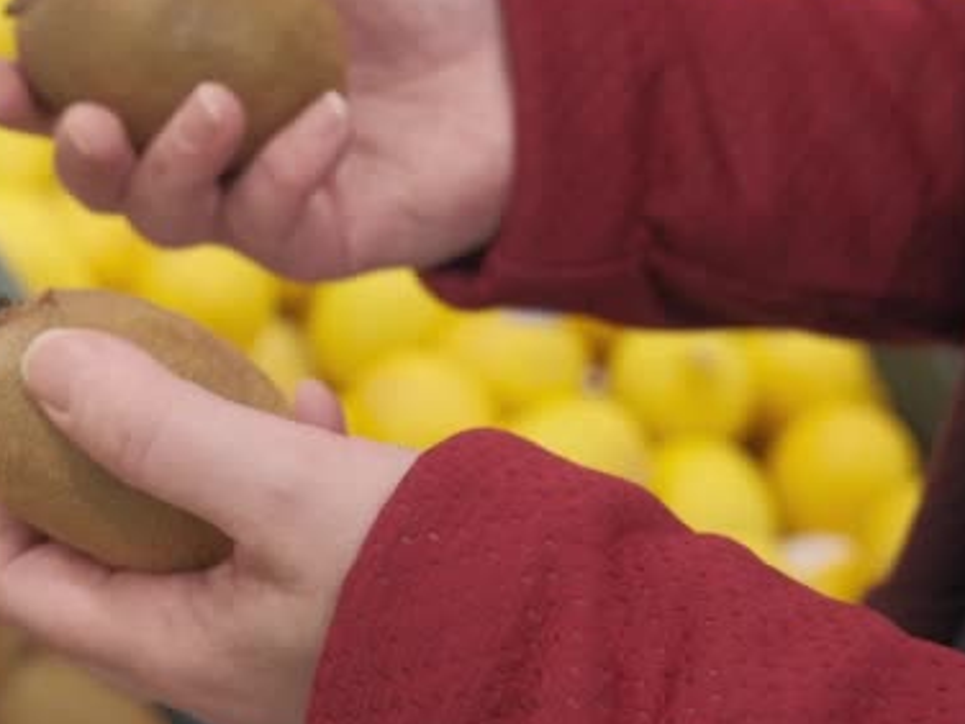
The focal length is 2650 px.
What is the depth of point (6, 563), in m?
0.588
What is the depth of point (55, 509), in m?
0.568
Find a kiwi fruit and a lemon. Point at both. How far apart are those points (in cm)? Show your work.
Kiwi fruit: pixel (173, 24), depth ≈ 64.1 cm
Lemon: pixel (840, 465), depth ≈ 93.0 cm
Offset across the image ≈ 26.1 cm
Depth offset = 93.0 - 64.1 = 28.9 cm
Distance = √(offset across the image² + depth offset²) = √(26.1² + 28.9²) = 38.9 cm
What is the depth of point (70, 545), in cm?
58.5
